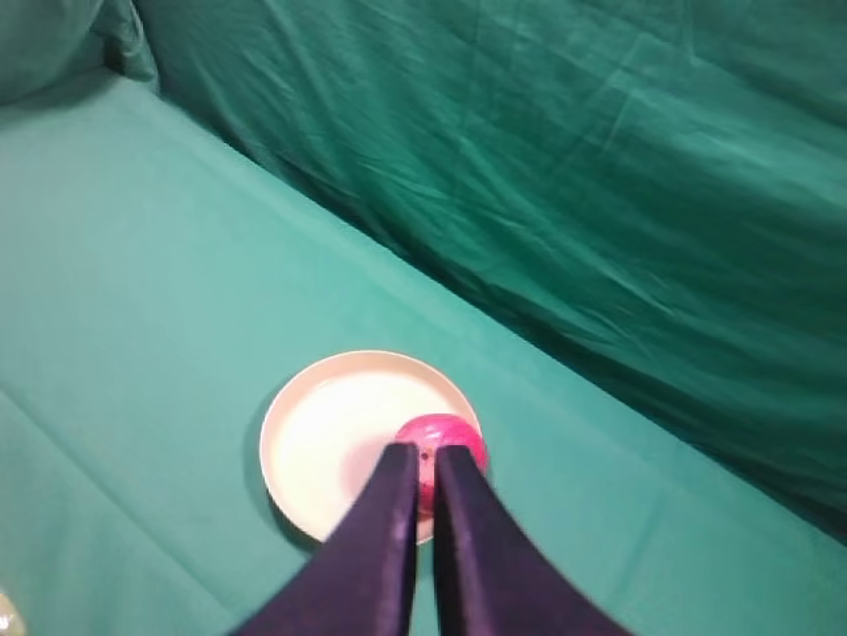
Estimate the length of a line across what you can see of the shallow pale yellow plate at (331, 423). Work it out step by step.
Physical size ≈ 17.9 cm
Edges: (268, 488), (435, 368)
Apparent size = √((435 − 268)² + (488 − 368)²) = 206 px
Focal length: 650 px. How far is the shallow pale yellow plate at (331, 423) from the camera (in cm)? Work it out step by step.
Depth = focal length × physical size ÷ apparent size = 650 × 17.9 ÷ 206 = 56.5 cm
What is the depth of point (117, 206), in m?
0.706
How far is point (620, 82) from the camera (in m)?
0.482
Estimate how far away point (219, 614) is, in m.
0.464
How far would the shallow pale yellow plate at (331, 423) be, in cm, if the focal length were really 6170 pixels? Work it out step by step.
Depth = focal length × physical size ÷ apparent size = 6170 × 17.9 ÷ 206 = 536.1 cm
